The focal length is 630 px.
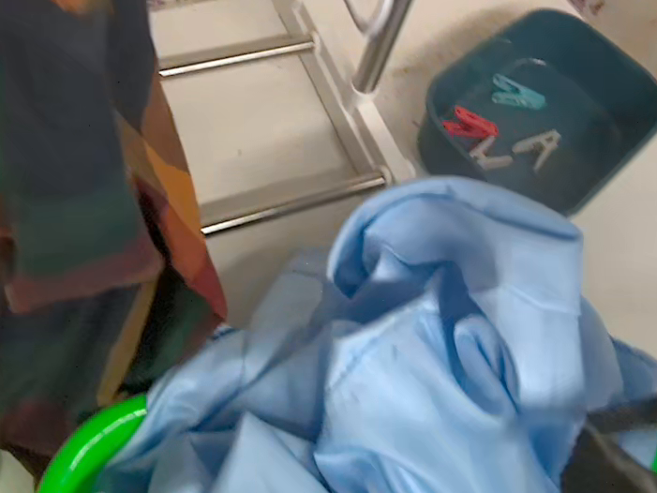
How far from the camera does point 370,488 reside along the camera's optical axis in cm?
31.9

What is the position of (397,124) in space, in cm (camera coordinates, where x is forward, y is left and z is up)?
(63.6, -6.7, 11.8)

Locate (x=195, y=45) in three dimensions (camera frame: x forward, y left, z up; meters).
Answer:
(0.629, 0.142, 0.198)

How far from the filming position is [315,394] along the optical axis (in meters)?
0.35

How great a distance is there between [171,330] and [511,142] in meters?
0.43

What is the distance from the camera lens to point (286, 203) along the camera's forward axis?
553 mm

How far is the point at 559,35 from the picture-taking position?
0.68 metres

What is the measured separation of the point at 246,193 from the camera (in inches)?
22.05

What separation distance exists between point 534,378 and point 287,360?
133 millimetres

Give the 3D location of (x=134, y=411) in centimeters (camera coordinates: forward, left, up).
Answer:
(36.6, 11.1, -8.4)

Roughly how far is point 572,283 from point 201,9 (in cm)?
46.4

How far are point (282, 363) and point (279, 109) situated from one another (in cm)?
30.0

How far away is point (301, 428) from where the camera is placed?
359mm

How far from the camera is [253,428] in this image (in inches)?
13.23

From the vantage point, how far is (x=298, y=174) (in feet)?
1.91

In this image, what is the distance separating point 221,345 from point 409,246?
0.423ft

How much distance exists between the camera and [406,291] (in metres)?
0.38
